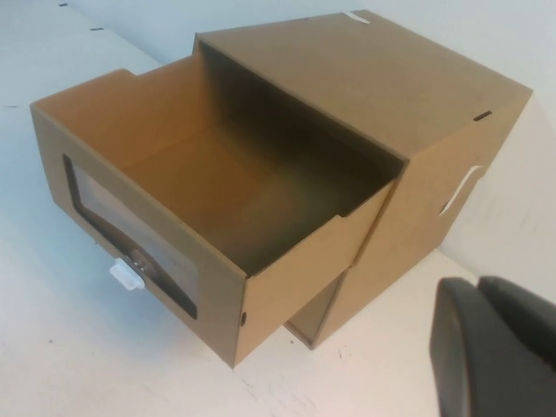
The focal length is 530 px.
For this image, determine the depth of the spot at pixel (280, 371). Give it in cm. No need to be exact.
60 cm
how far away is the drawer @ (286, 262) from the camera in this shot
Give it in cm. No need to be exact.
40 cm
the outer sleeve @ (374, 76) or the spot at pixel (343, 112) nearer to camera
The spot at pixel (343, 112)
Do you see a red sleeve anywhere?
No
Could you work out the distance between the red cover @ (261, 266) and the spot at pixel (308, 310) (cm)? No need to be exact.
I can't see the red cover here.
